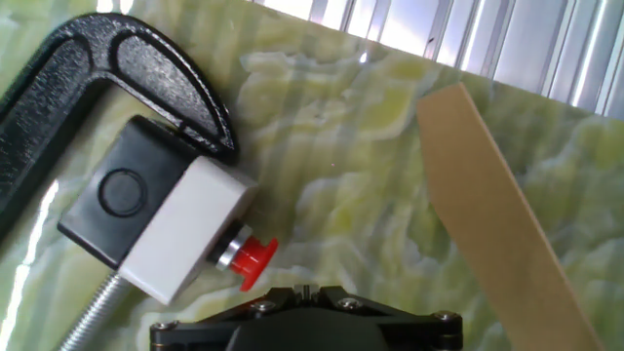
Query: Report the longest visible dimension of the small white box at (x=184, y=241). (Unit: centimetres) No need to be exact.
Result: About 7 centimetres.
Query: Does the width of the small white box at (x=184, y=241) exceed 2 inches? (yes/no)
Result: no
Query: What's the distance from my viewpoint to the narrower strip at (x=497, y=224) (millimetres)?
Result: It's about 230 millimetres away.
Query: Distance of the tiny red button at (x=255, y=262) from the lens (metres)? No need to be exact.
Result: The depth is 0.24 metres.
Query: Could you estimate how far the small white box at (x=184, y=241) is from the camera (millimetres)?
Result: I'd estimate 221 millimetres.
